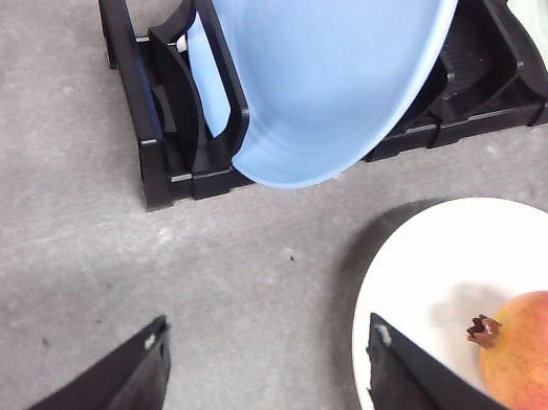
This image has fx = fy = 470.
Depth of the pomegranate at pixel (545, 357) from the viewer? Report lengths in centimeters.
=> It's roughly 24 centimeters from the lens.
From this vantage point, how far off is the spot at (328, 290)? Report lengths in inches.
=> 12 inches, roughly.
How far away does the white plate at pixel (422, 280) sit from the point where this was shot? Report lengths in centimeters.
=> I'd estimate 31 centimeters.
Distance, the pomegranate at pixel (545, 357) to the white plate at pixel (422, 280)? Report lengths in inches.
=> Roughly 3 inches in a straight line.
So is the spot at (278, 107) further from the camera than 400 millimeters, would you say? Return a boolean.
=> false
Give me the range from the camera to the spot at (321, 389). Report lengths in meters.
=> Estimated at 0.27 meters.
